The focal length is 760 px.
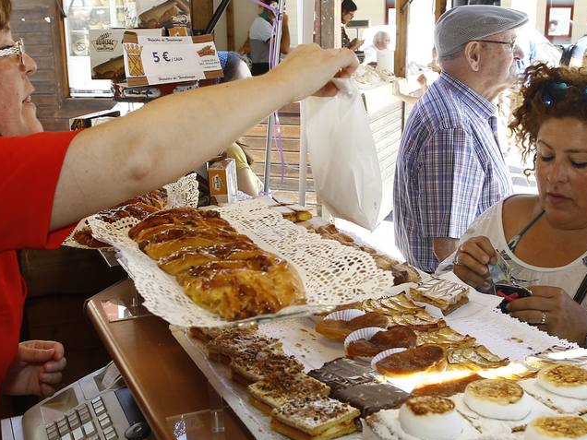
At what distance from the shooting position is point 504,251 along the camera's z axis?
2.69 meters

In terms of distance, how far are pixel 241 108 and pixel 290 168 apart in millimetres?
6914

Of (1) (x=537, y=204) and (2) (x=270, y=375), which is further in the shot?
(1) (x=537, y=204)

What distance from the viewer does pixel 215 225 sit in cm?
238

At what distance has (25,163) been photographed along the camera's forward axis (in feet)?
4.15

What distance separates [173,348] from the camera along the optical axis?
2157mm

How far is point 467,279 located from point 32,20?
746 centimetres

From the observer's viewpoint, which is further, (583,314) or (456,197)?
(456,197)

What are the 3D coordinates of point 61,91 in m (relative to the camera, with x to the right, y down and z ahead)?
(-2.71, -1.49, 9.09)

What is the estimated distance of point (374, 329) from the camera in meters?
1.87

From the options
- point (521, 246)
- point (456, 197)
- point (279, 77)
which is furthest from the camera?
point (456, 197)

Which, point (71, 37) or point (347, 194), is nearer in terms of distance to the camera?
point (347, 194)

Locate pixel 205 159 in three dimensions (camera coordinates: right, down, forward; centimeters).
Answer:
(-16, -11, 144)

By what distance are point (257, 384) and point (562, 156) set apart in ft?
4.74

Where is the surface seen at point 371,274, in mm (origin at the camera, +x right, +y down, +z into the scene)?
(192, 135, 1861)

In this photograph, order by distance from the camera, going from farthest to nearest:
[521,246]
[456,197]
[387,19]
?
[387,19] → [456,197] → [521,246]

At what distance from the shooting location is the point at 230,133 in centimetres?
141

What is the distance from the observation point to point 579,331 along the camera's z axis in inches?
86.3

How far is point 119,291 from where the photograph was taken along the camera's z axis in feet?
8.93

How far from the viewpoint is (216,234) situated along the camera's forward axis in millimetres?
2268

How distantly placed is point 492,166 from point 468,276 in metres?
1.14

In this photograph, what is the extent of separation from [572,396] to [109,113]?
3.36m

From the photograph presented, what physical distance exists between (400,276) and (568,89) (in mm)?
960
